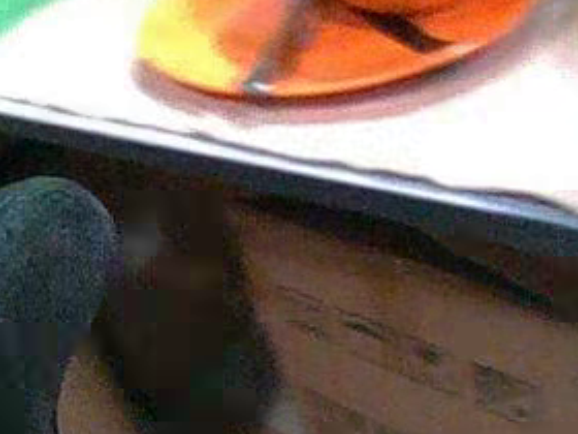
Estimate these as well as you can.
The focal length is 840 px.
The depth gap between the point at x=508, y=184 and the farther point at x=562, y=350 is 19.8cm.
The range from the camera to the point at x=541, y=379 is 53.2cm.
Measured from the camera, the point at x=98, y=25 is 51.7cm away.
